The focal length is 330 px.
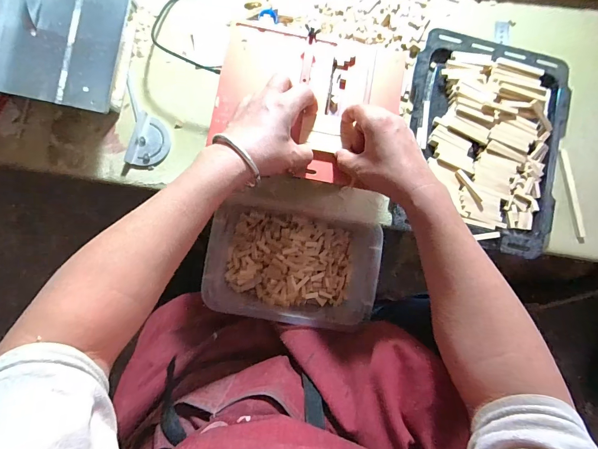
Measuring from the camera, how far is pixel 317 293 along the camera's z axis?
1.938 ft

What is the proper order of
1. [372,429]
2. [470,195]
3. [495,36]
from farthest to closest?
[495,36] → [470,195] → [372,429]

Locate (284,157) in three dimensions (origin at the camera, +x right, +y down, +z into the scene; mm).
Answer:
(-15, -73, 353)

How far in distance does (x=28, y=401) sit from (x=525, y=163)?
68.1cm

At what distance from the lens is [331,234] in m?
0.615

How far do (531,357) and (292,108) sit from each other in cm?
32.3

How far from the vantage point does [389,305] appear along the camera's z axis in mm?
531

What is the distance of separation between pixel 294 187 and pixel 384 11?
345 millimetres

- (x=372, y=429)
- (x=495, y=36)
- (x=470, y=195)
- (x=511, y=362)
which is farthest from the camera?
(x=495, y=36)

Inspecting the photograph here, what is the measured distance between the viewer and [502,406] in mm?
273

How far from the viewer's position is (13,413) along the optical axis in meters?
0.196

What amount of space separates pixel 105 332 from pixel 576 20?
875mm

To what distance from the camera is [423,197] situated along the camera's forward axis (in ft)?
1.055

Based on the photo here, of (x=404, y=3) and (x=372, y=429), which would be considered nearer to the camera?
(x=372, y=429)

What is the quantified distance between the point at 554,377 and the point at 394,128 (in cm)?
26.7

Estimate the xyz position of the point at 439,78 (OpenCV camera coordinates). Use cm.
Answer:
(24.3, -25.3, 56.3)

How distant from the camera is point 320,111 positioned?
1.396ft

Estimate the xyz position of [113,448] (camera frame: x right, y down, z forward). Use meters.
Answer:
(-0.129, 0.156, 0.226)

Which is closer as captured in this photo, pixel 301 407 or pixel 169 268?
pixel 169 268

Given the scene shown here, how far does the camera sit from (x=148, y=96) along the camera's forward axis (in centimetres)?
53.9

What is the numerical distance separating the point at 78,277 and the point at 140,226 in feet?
0.196

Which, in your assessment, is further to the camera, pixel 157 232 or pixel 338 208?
pixel 338 208

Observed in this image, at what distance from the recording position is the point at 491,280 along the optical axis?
301mm
